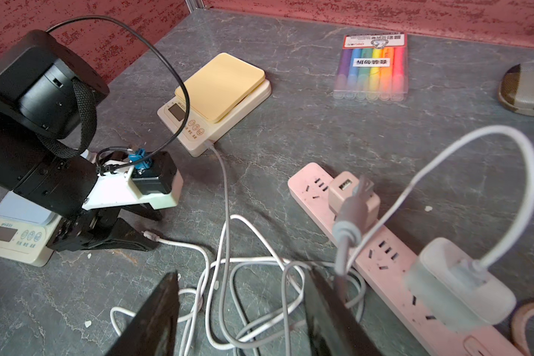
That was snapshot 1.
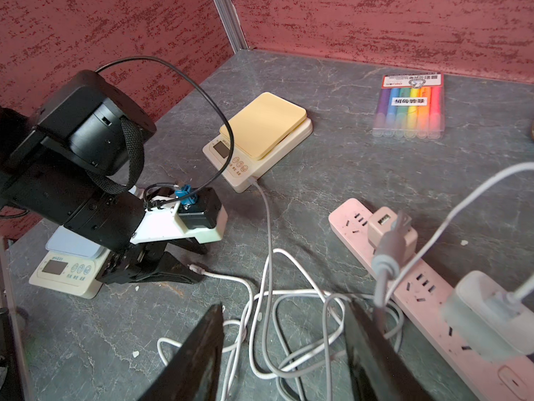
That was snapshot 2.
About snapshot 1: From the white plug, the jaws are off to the left as seen in the photo.
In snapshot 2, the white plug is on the right.
